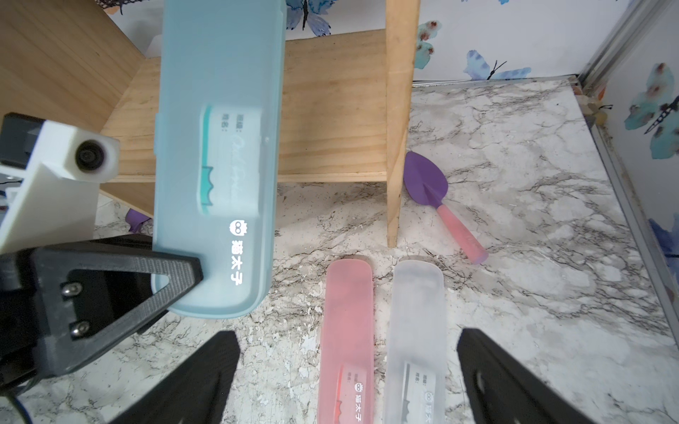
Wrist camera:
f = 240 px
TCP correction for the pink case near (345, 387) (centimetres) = right: 0.4, down: 25.8
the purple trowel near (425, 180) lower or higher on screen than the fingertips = higher
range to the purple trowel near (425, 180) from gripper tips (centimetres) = 38.9
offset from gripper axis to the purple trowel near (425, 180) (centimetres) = right: 15.2, down: 6.0
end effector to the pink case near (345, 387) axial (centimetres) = 12.6
